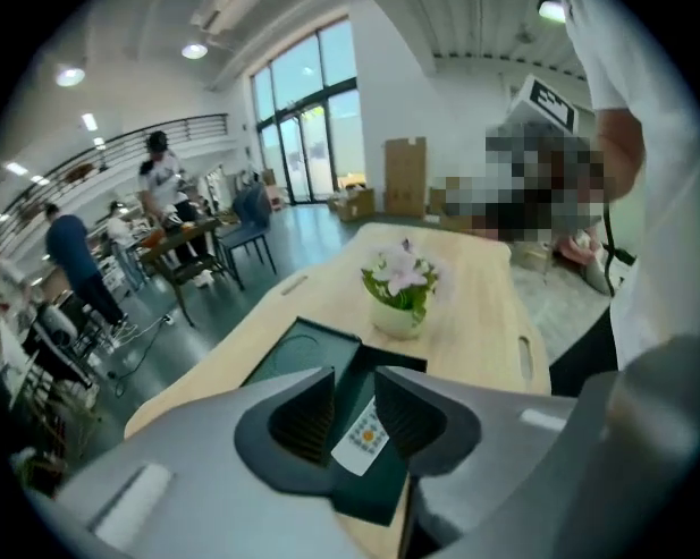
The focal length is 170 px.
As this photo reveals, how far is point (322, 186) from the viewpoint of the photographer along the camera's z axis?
391.1 cm

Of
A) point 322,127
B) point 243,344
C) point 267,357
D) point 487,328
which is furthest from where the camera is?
point 322,127

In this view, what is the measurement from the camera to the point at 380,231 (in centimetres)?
90.8

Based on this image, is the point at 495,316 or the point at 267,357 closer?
the point at 267,357

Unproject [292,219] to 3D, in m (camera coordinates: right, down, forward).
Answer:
(-1.194, -1.247, 3.375)

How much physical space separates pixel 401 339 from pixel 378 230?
0.697 metres

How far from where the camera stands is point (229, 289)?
4.704 feet

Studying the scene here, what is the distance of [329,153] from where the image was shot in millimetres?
3352

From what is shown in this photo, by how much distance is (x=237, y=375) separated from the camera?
0.314 metres

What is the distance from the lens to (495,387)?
8.86 inches

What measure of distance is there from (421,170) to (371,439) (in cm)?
305.1

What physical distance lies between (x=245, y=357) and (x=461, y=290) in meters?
0.603

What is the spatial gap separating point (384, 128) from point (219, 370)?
347.5 centimetres

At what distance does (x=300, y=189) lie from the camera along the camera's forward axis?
13.992 ft

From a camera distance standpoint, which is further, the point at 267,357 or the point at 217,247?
the point at 217,247

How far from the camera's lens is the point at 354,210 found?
8.864 feet

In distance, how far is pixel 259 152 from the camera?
13.363 ft

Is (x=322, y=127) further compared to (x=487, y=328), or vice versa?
(x=322, y=127)

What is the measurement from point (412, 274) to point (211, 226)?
1.408 metres

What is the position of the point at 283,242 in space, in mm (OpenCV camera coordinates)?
(-942, -531, 2320)

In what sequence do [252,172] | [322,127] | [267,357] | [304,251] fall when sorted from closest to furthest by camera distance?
[267,357]
[304,251]
[322,127]
[252,172]

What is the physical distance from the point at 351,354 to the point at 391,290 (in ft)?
0.403

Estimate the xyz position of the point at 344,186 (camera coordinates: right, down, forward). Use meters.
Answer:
(-0.129, -2.055, 3.548)
